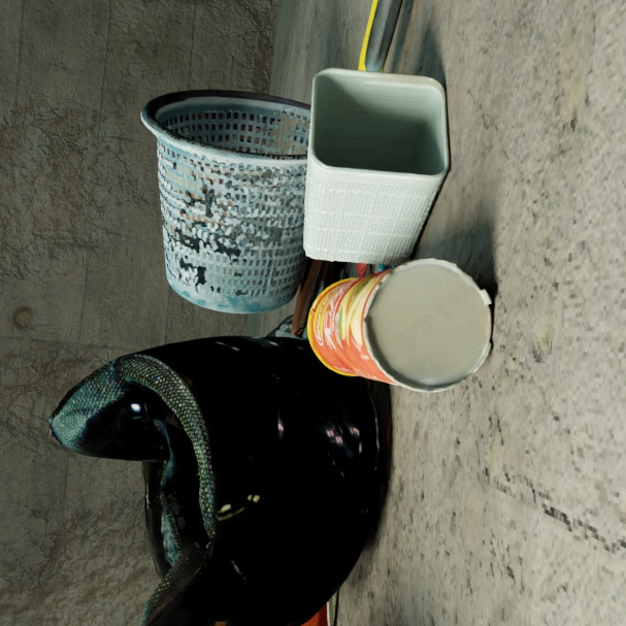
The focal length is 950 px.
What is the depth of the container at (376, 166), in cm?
66.4
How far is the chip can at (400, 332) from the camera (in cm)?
58.4
